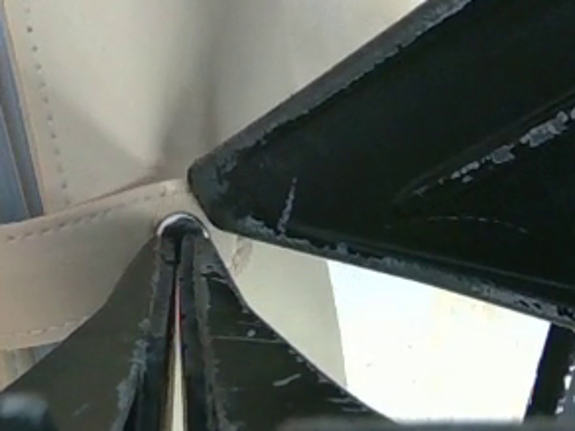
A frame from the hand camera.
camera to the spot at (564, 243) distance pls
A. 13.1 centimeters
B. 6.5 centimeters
A. 13.1 centimeters
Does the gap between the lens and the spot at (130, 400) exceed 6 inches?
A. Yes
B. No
B. No
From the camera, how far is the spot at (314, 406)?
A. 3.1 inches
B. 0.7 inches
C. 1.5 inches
A. 3.1 inches
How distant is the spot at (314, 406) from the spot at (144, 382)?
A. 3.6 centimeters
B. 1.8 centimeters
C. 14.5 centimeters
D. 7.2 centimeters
B. 1.8 centimeters
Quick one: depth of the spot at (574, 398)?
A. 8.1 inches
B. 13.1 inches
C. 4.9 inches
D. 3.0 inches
B. 13.1 inches
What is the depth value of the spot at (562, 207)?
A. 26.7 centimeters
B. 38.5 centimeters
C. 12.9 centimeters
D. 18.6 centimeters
C. 12.9 centimeters
